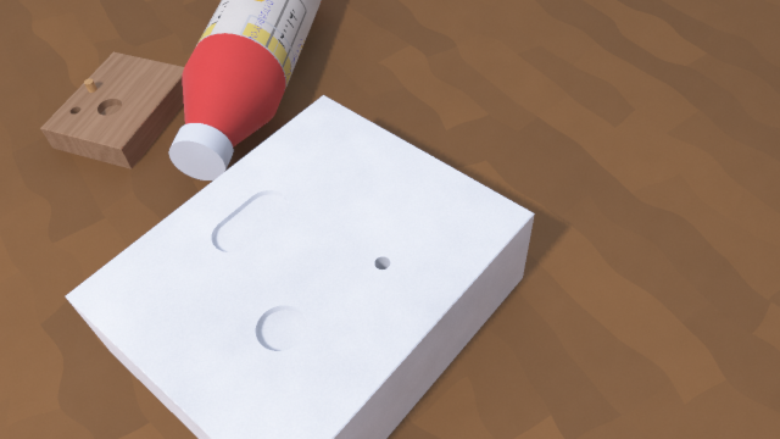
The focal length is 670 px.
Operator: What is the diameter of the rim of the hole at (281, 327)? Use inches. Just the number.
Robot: 0.8
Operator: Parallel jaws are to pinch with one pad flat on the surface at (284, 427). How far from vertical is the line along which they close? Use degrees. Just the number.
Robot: 0
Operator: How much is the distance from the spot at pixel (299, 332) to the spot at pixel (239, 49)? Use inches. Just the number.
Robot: 6.9
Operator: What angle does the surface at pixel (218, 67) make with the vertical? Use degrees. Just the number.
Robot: 67
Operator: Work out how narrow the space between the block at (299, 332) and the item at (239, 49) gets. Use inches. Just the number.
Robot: 1.0
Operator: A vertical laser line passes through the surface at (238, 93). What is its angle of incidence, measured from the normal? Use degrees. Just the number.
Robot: 47
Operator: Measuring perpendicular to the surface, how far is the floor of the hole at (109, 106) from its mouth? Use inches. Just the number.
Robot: 0.2
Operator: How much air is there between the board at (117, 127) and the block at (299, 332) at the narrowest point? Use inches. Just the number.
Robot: 3.6
